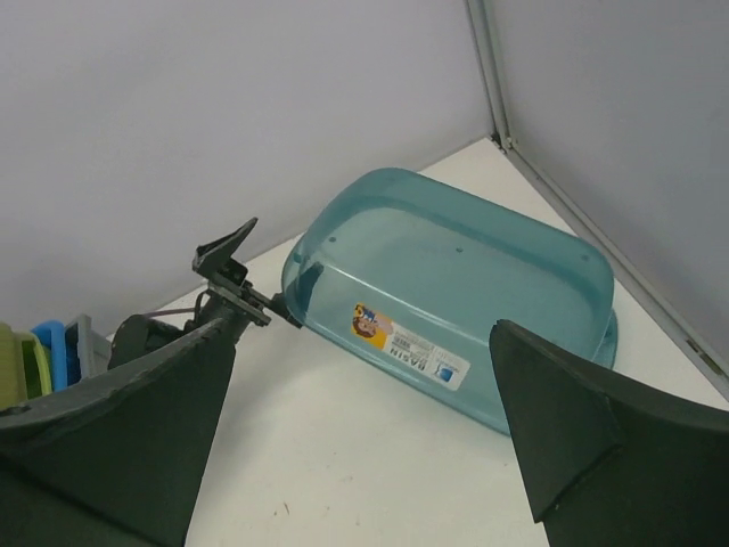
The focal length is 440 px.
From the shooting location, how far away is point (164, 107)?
25.75 inches

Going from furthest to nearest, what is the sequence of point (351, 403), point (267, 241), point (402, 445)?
point (267, 241) → point (351, 403) → point (402, 445)

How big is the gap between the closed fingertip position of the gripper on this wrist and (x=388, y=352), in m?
0.31

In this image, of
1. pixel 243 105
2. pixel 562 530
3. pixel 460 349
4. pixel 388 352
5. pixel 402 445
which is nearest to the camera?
pixel 562 530

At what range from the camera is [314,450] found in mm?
566

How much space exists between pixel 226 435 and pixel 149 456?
59.6 centimetres

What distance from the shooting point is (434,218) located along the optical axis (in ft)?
1.59

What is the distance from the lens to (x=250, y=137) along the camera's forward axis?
71.8cm

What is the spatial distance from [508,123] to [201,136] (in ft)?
1.72

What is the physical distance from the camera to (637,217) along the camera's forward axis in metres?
0.52

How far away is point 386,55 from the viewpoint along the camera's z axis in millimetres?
682

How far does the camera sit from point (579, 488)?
0.295 ft

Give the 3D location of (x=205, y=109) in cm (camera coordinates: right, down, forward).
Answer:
(-24.5, -25.4, 67.1)

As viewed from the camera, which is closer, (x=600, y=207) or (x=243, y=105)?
(x=600, y=207)

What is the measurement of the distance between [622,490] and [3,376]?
62.6 centimetres

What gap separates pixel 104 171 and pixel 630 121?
728 mm

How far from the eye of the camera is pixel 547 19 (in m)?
0.51

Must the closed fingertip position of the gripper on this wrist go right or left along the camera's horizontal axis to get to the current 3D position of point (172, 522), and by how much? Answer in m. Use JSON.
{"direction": "left", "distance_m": 0.044}

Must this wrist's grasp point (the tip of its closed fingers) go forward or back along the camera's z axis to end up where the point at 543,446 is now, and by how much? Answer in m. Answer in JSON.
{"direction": "back", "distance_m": 0.043}

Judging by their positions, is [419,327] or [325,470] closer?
[419,327]

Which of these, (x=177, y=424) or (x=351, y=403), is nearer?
(x=177, y=424)

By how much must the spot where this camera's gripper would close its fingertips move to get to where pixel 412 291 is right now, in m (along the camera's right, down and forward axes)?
(0.047, -0.003, 0.289)

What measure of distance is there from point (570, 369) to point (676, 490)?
36 mm

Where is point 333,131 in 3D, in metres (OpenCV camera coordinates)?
(-0.056, -0.245, 0.747)

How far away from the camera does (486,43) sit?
0.69 meters

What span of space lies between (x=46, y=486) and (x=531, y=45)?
0.66 metres

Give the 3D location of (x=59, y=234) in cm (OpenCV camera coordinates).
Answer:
(-52.4, -7.3, 75.0)
